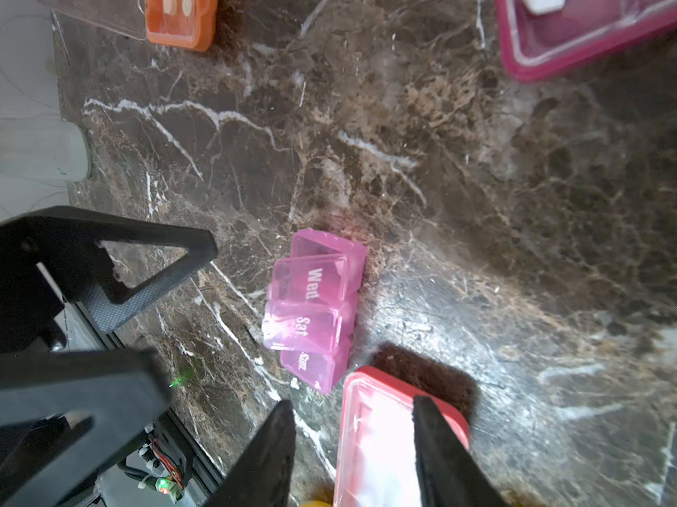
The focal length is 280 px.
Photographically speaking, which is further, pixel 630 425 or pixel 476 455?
pixel 476 455

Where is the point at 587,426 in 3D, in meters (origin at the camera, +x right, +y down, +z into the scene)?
(0.104, 0.068, 0.113)

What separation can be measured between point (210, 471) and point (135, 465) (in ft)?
0.493

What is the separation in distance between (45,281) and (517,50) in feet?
0.752

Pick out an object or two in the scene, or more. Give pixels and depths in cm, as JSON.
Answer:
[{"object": "orange pillbox", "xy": [179, 21], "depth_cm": 19.7}]

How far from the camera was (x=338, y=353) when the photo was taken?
0.163 meters

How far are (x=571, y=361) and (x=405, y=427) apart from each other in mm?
83

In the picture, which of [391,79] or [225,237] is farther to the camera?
[225,237]

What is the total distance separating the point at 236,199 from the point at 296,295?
95 mm

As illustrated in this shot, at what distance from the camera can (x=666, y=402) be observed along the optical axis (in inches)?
3.84

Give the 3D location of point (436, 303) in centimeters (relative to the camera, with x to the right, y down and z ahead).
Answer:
(5.0, 2.4, 14.1)

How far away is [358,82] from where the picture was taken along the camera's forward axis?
14.2cm

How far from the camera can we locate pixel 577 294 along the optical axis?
4.21 inches

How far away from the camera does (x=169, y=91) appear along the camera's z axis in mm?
236

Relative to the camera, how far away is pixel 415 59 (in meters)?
0.125

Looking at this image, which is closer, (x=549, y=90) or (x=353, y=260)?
(x=549, y=90)

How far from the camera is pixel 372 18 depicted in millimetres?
132

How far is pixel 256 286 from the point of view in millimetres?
221
